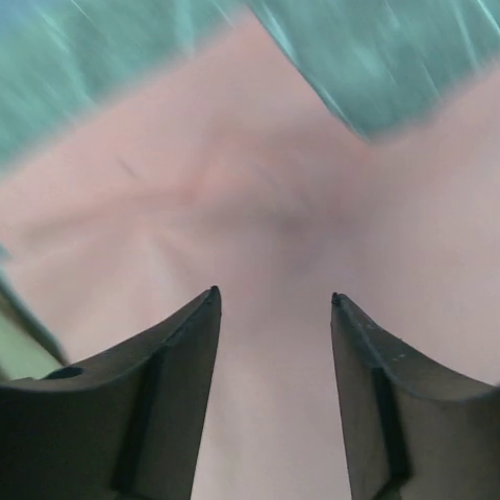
The lateral move that lines the hand up with the pink cloth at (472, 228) is 111 mm to the right.
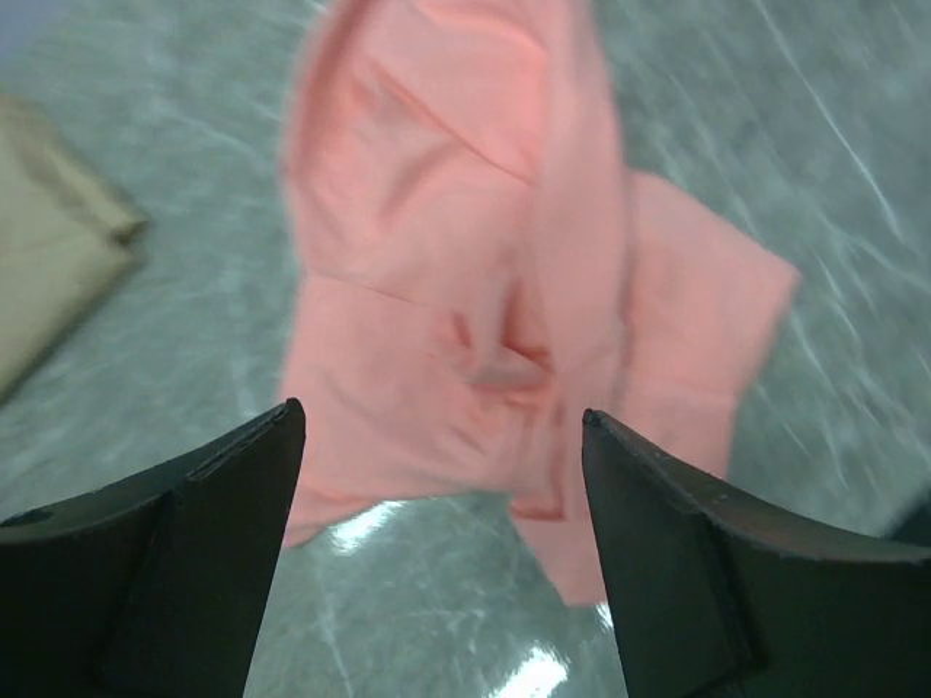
The lateral move that lines the hand up with the pink cloth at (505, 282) is 30 mm to the right.
